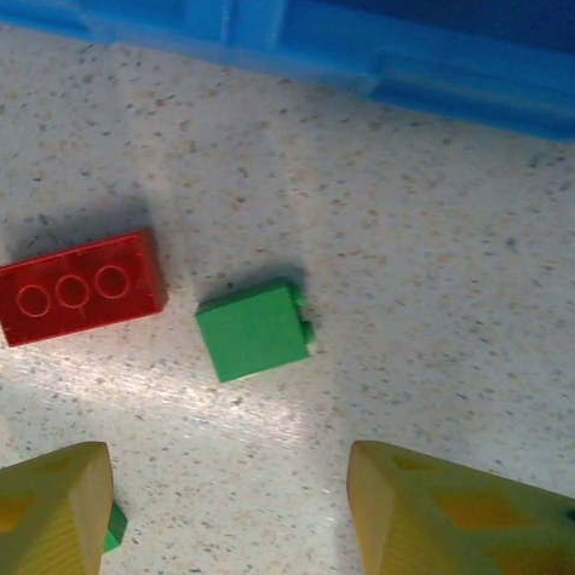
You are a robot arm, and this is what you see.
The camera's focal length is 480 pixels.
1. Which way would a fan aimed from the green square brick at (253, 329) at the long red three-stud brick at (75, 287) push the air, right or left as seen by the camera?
Left.
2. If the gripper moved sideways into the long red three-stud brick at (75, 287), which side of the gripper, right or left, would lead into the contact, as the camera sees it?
Left.
